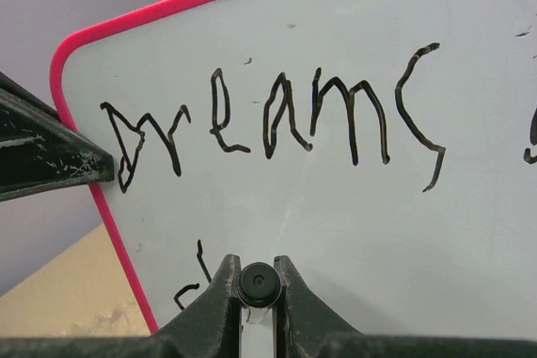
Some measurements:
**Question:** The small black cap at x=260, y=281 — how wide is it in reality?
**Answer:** ~1.2 cm.

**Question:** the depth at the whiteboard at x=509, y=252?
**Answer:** ~17.5 cm.

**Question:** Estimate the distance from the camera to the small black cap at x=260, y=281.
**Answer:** ~11.9 cm.

